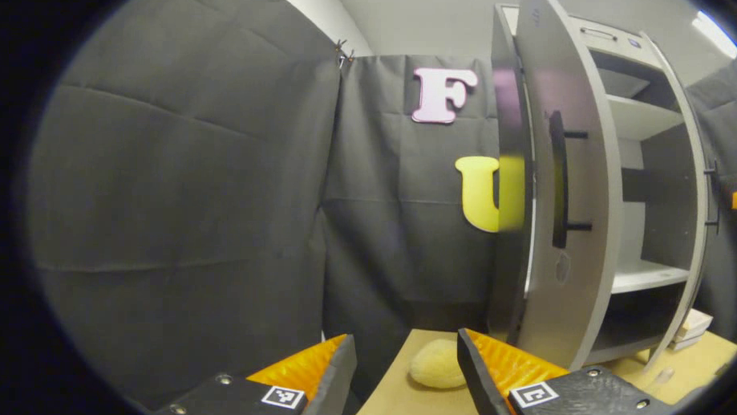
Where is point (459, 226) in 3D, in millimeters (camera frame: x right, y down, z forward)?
(275, 68, 744)

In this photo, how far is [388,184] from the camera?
834 mm

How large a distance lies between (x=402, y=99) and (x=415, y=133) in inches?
6.20

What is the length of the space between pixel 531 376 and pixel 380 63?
1.072 metres

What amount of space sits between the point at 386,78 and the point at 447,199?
1.842ft

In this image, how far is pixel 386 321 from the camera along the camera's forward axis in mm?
820

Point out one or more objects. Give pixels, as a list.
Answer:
- yellow sponge (436, 374)

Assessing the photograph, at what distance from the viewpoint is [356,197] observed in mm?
856

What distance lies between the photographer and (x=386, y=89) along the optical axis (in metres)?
0.849

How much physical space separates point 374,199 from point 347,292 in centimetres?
37.8

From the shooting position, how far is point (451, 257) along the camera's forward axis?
74.4 cm

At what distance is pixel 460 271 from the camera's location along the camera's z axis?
732 millimetres

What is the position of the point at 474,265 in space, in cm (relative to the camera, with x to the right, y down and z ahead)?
(32.0, 20.4, 72.0)

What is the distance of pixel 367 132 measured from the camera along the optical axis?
34.10 inches

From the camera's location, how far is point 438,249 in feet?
2.485
